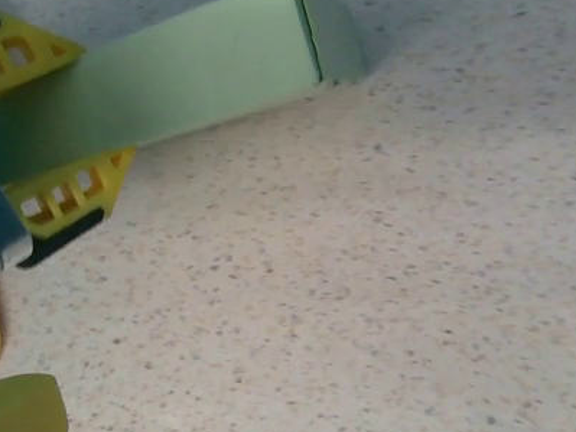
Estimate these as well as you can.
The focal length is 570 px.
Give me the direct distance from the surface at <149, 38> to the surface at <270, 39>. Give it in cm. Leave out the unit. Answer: 4.8
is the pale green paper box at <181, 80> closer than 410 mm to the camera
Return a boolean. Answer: true
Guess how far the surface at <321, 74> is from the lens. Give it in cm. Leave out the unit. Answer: 19.9
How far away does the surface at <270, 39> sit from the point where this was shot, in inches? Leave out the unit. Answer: 7.9
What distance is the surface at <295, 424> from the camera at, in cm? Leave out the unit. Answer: 29.0
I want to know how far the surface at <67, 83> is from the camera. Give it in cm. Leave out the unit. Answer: 22.8
